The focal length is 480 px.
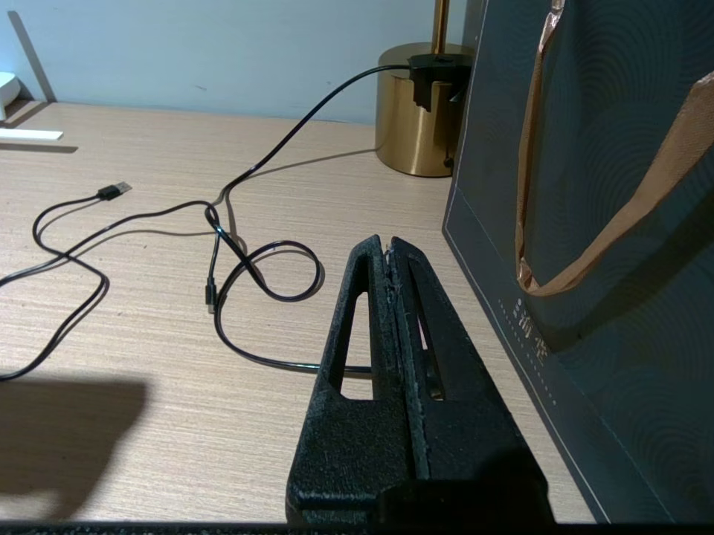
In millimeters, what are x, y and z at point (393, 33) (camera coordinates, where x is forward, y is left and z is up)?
(576, -44, 281)

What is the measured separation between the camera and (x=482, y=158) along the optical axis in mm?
379

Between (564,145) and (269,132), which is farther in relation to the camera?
(269,132)

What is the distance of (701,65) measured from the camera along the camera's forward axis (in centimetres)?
18.3

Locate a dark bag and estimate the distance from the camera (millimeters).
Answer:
(648, 297), 230 millimeters

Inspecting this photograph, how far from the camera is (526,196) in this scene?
11.43 inches

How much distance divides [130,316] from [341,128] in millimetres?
379

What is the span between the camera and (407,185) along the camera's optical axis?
1.811 feet

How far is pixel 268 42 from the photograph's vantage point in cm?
59.7

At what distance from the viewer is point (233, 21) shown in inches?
22.92

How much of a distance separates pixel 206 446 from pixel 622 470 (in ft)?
0.82

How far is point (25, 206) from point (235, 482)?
0.39 m

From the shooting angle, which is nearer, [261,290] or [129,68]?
[261,290]

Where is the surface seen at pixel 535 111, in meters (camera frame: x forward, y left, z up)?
(0.275, -0.102, 0.089)

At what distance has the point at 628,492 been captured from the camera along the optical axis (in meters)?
0.26

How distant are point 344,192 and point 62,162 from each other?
0.34 metres

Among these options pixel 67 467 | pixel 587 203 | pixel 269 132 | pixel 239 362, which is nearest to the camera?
pixel 587 203

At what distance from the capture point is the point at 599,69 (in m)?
0.23
